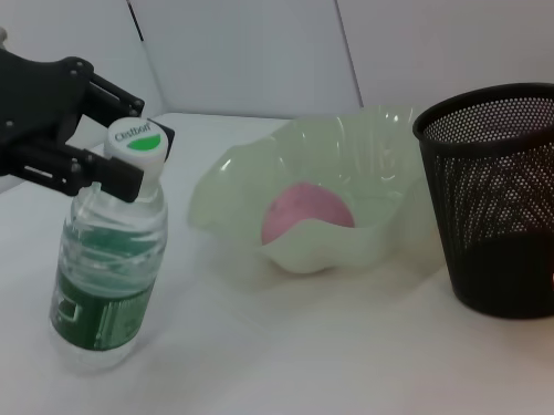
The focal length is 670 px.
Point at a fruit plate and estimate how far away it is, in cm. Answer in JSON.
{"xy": [234, 189], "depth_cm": 55.0}
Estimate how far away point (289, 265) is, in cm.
44.9
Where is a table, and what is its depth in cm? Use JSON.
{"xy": [290, 349], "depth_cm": 39.4}
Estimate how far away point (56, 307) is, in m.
0.395
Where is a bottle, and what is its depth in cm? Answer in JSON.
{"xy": [110, 282], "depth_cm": 37.3}
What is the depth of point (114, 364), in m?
0.437
